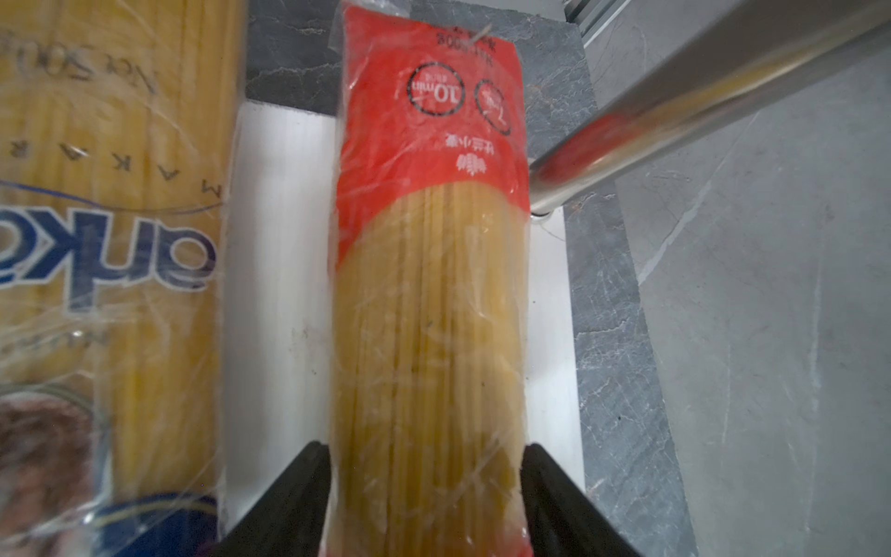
[request] Work out how far the gripper fingertips are from the chrome shelf leg at (699,96). Reply in plain English.
[reply] Straight-line range from the fingertips to the chrome shelf leg at (699,96): 126 millimeters.
[request] Work out how far the gripper fingertips are from the red-ended bag at (429,241). Reply in plain English.
[reply] Straight-line range from the fingertips to the red-ended bag at (429,241): 63 millimeters.
[request] Work out how far the gripper fingertips are from the navy-ended bag at (120,241). Reply in plain English.
[reply] Straight-line range from the fingertips to the navy-ended bag at (120,241): 98 millimeters.
